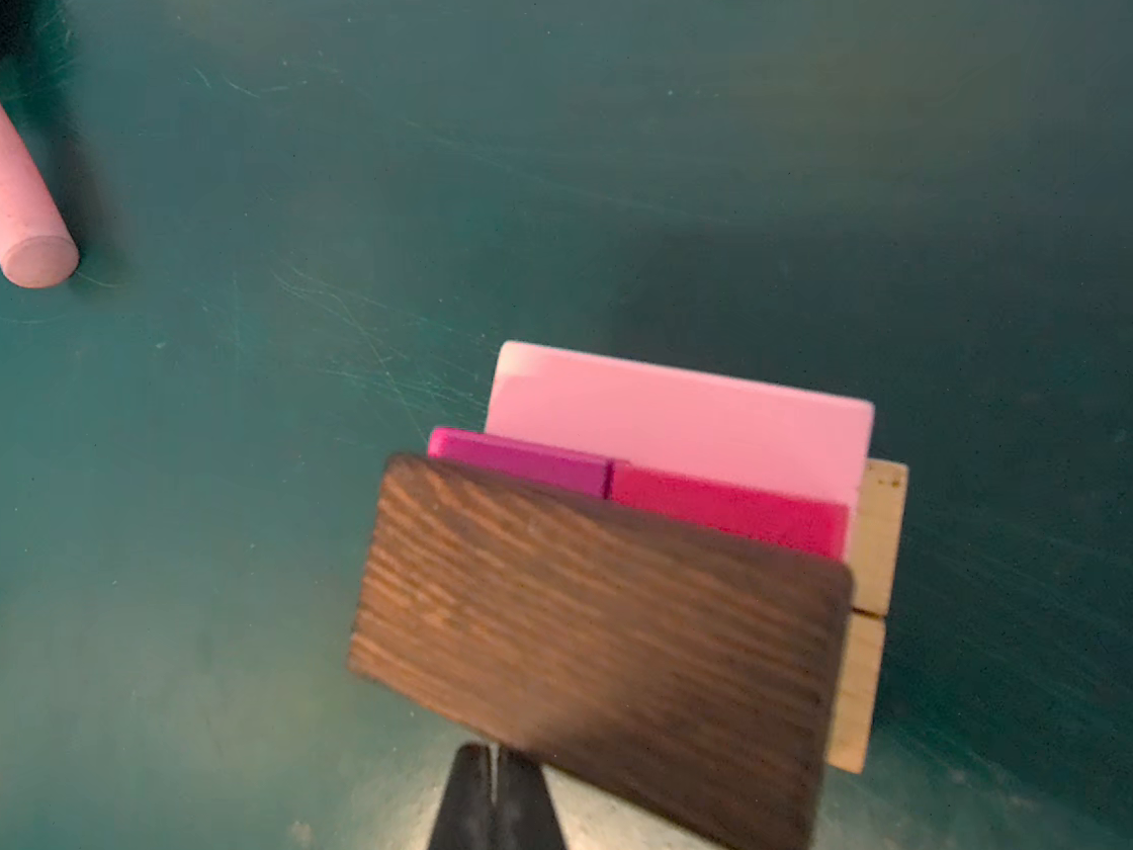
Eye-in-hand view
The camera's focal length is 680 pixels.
- Can you estimate how long the dark brown block is?
- Around 0.058 meters.
- which one is more distant the dark brown block or the pink handle
- The pink handle.
- How far would I have to move to get from the dark brown block at x=628, y=643 to the pink handle at x=35, y=250 in a straight line?
- Around 0.257 meters.
